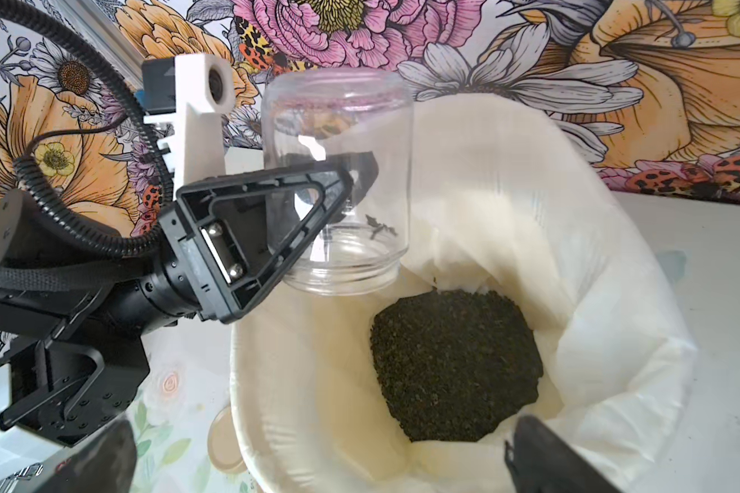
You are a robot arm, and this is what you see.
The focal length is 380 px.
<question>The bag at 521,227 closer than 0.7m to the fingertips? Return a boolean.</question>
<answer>True</answer>
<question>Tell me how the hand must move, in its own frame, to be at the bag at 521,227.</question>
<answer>Right by 0.176m / down by 0.071m / forward by 0.239m</answer>
